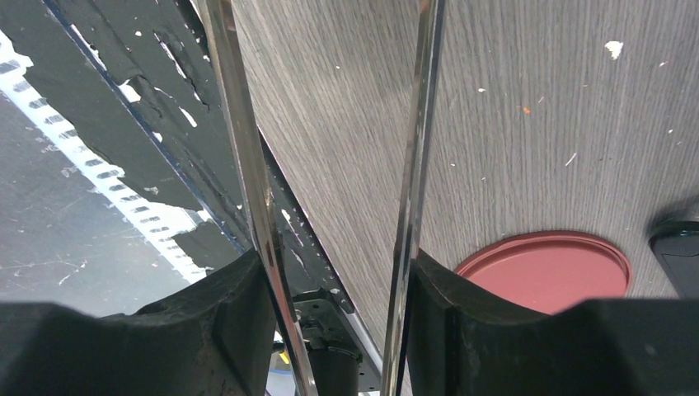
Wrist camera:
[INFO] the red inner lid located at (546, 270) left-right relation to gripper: Right
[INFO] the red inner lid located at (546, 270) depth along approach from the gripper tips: 0.050 metres
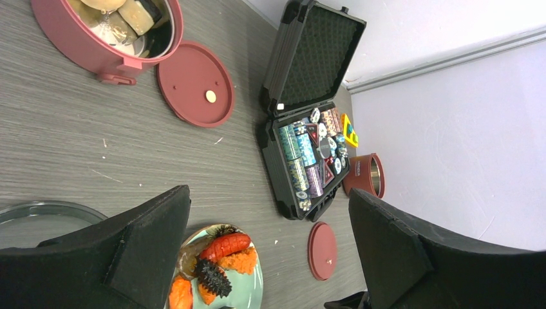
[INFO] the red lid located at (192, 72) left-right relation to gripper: Left
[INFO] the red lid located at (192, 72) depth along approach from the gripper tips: 0.312 metres
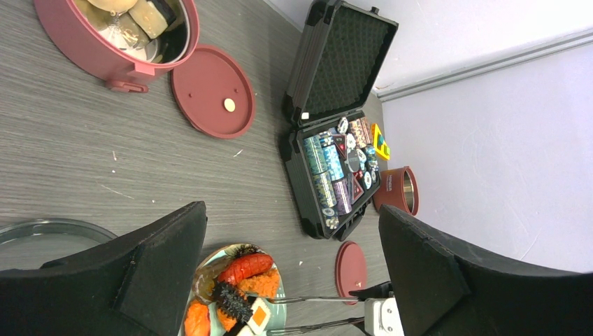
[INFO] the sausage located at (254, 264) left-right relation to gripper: Left
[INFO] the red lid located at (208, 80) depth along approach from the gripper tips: 0.310 metres
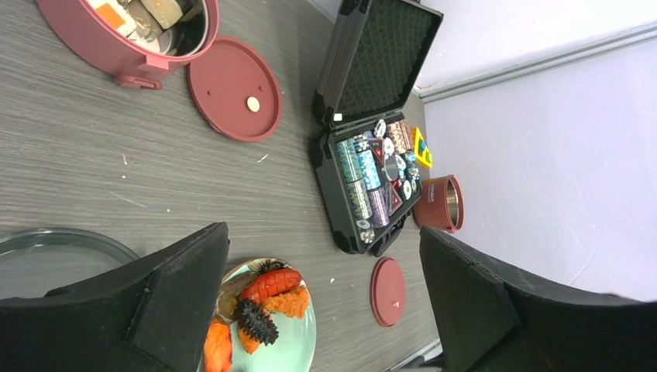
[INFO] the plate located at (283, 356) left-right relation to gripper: Left
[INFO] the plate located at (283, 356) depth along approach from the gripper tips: 0.032 metres
